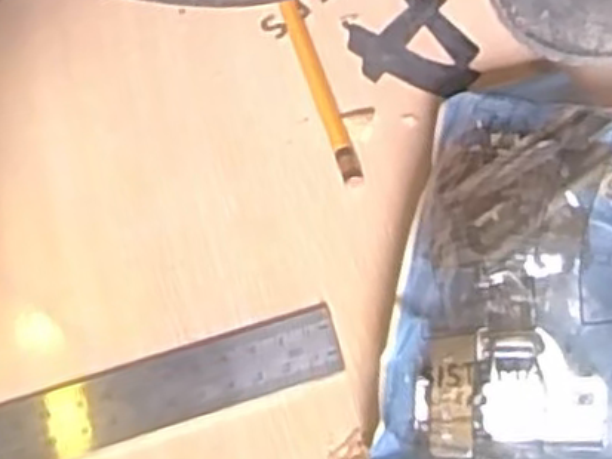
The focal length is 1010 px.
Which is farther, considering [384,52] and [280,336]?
[384,52]

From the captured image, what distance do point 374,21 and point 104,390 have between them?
18.1 cm

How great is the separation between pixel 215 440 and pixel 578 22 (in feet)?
0.655

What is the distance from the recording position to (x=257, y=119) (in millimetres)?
408

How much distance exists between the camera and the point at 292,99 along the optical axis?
0.412m

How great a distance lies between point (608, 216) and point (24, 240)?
216mm

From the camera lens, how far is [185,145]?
1.324ft

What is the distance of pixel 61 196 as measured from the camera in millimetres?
403

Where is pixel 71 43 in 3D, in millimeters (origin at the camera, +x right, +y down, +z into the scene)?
(-97, -78, 437)

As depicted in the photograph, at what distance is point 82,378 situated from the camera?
0.371m

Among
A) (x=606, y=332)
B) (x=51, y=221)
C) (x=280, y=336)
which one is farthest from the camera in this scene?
(x=51, y=221)

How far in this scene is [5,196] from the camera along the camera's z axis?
407 mm

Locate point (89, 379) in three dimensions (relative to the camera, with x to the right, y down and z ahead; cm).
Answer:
(-7.3, 5.1, 36.9)

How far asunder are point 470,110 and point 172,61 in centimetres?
12.8

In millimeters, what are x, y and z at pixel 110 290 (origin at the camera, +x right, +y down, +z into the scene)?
(-70, 22, 384)

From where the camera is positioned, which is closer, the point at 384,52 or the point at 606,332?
the point at 606,332

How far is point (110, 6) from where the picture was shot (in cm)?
44.2

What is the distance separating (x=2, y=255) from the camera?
0.396 metres

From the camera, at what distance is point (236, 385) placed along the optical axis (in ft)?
1.177

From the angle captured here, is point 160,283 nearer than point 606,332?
No

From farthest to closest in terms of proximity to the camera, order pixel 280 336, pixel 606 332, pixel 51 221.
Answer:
pixel 51 221, pixel 280 336, pixel 606 332

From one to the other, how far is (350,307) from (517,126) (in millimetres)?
89

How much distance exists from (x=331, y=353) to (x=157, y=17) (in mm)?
172
